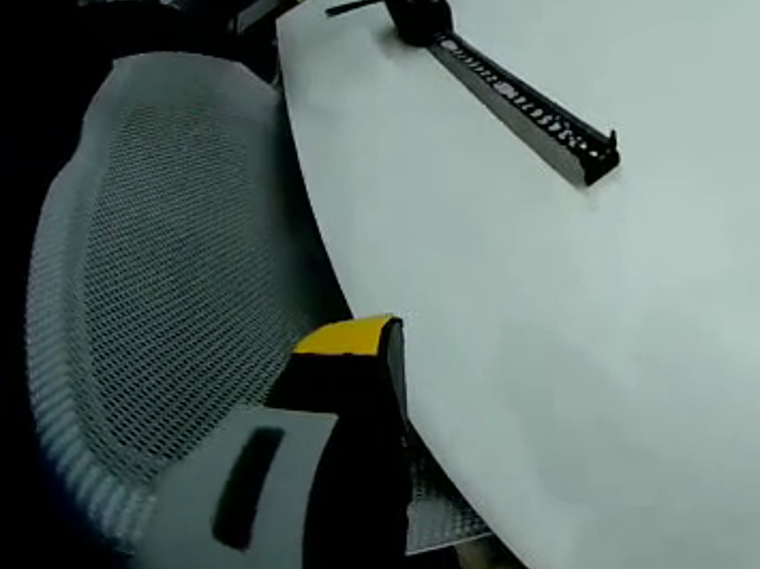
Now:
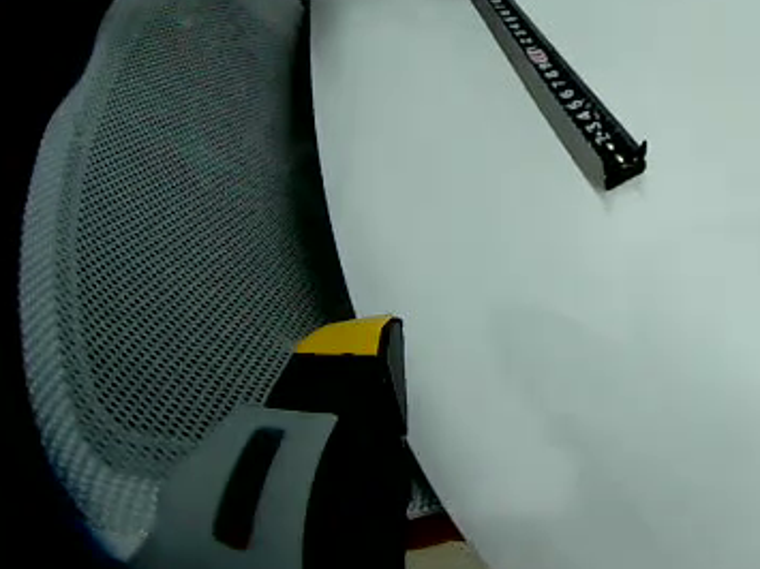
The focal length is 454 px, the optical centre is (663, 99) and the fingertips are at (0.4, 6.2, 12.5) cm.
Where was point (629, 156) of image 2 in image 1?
[602, 149]
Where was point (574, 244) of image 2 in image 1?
[561, 245]
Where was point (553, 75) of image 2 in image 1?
[521, 101]
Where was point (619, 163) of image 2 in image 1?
[595, 158]
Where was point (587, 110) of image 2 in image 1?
[557, 121]
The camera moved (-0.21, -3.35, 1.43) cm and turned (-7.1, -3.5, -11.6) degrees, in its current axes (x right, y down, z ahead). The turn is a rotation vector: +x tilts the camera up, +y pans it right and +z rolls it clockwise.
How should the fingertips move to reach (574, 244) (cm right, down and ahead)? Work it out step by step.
Same point in image 1: (561, 245)
Lens distortion: small
Without the rotation = (561, 245) rotated by (7.1, 3.5, 11.6) degrees = (572, 164)
Disparity in y = 164 - 244 = -80 px
Pixels from centre = 164 - 99 = 65 px
Depth = (focal length * move down - pixels from centre * move ahead) / disparity = (454 * (-3.35) - 65 * 1.43) / (-80) = (-1520.9 - 92.95) / (-80) = -1613.85 / (-80) = 20.2 cm
Right of the camera: about -4.2 cm
Down from the camera: about 6.8 cm
Offset = (right, down, depth) - fingertips = (-4.2, 6.8, 20.2) - (0.4, 6.2, 12.5) = (-4.6, 0.6, 7.7) cm
Would closing now pinch that exact spot? no
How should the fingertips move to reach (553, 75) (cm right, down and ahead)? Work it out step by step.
Same point in image 1: (521, 101)
Lens distortion: small
Without the rotation = (521, 101) rotated by (7.1, 3.5, 11.6) degrees = (558, 20)
Disparity in y = 20 - 75 = -55 px
Pixels from centre = 20 - 99 = -79 px
Depth = (focal length * move down - pixels from centre * move ahead) / disparity = (454 * (-3.35) - (-79) * 1.43) / (-55) = (-1520.9 - (-112.97)) / (-55) = -1407.93 / (-55) = 25.6 cm
Right of the camera: about -6.4 cm
Down from the camera: about -1.4 cm
Offset = (right, down, depth) - fingertips = (-6.4, -1.4, 25.6) - (0.4, 6.2, 12.5) = (-6.8, -7.6, 13.1) cm
Would closing now pinch that exact spot? no
